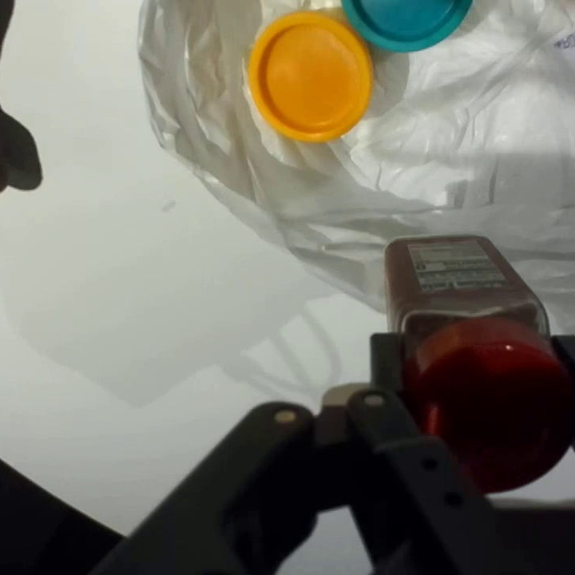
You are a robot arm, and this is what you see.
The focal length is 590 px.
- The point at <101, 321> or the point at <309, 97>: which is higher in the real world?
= point at <309, 97>
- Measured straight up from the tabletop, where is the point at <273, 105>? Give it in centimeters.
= 5.2
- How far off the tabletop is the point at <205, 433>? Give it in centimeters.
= 0.0
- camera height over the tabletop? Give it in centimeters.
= 29.5
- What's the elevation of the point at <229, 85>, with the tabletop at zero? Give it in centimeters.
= 5.2
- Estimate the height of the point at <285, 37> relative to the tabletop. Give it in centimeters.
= 5.1
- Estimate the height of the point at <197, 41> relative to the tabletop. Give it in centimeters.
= 6.1
